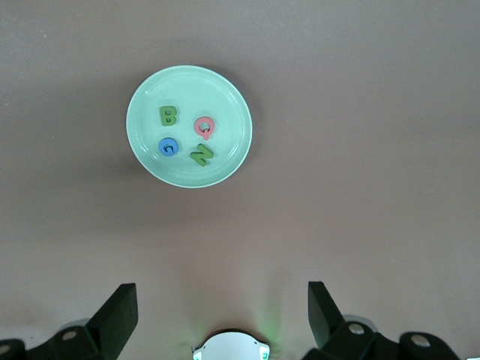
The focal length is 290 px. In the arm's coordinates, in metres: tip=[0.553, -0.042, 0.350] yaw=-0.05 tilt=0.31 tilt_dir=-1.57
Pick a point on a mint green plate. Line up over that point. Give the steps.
Mint green plate: at (196, 90)
Going straight down, the gripper lands at: (229, 130)
Error right in the picture ≈ -0.050 m
Error up in the picture ≈ 0.065 m
Picture right, in the arm's axes = (cos(yaw), sin(yaw)) = (cos(-0.05), sin(-0.05)) = (0.999, -0.050)
Picture up, in the arm's axes = (-sin(yaw), cos(yaw)) = (0.050, 0.999)
Move = error right × picture right + error up × picture up = -0.050 × (0.999, -0.050) + 0.065 × (0.050, 0.999) = (-0.047, 0.067) m
New position = tip + move = (0.553, -0.042) + (-0.047, 0.067) = (0.506, 0.025) m
Distance to move = √((-0.047)² + 0.067²) = 0.082 m
Lined up to begin with (within 0.02 m)? 0.082 ≥ 0.02, so no
